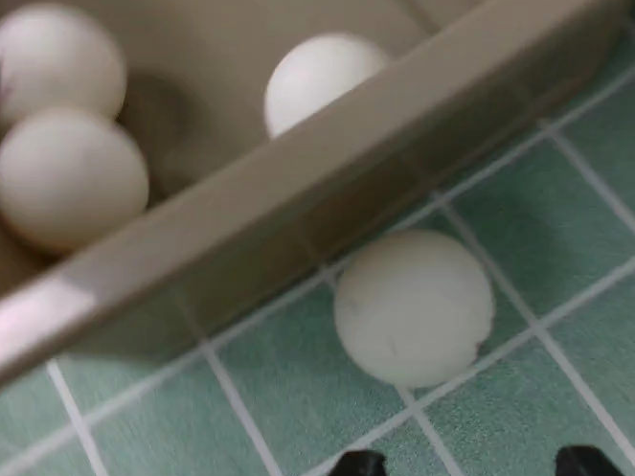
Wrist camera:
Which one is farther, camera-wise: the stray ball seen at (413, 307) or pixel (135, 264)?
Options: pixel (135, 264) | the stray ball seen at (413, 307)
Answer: the stray ball seen at (413, 307)
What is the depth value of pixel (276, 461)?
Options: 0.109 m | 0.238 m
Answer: 0.238 m
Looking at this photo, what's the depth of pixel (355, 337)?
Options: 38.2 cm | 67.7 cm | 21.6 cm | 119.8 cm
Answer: 21.6 cm
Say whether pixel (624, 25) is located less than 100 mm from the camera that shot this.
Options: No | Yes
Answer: No
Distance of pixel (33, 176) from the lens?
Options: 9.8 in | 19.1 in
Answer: 9.8 in
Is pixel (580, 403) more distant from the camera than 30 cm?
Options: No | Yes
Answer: No
